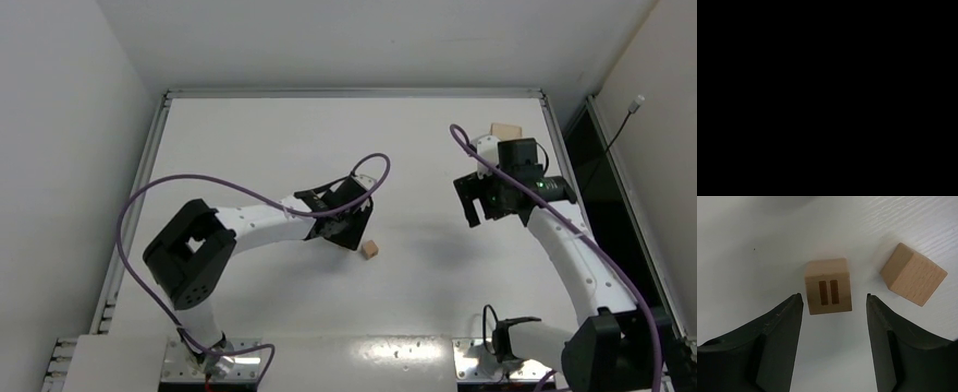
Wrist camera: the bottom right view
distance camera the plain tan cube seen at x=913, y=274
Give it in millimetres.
150 millimetres.
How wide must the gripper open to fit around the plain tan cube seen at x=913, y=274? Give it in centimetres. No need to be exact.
4 centimetres.
